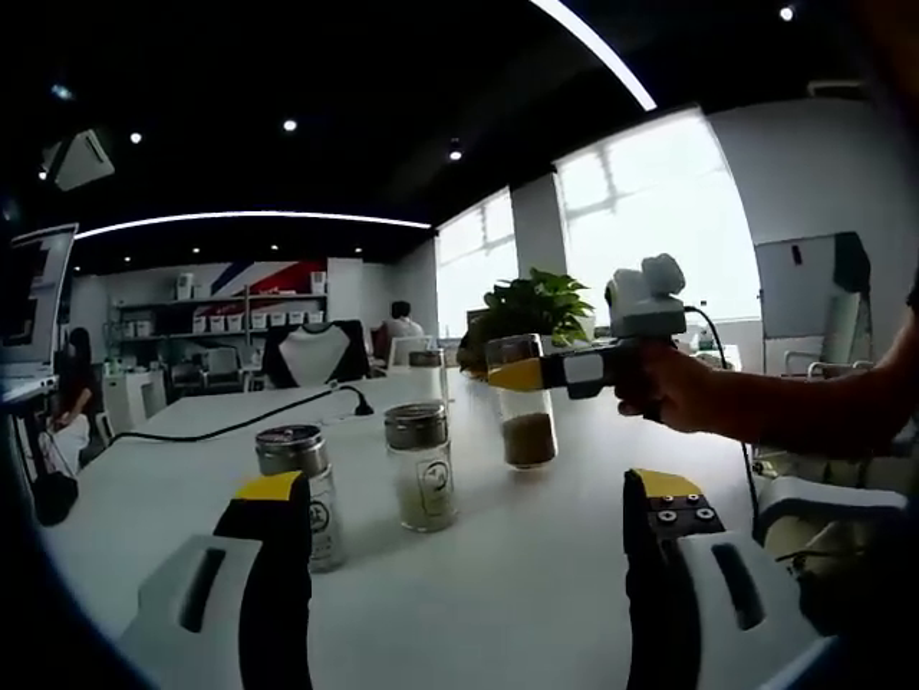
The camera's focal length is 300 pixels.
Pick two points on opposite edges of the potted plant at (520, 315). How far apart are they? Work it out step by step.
Actual size ≈ 46.4 cm
Opposite edges: (466, 332), (582, 296)
Size in pixels = √((582 − 466)² + (332 − 296)²) = 121 px
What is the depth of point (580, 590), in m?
0.111
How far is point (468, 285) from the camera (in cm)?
394.4
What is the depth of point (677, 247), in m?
1.839
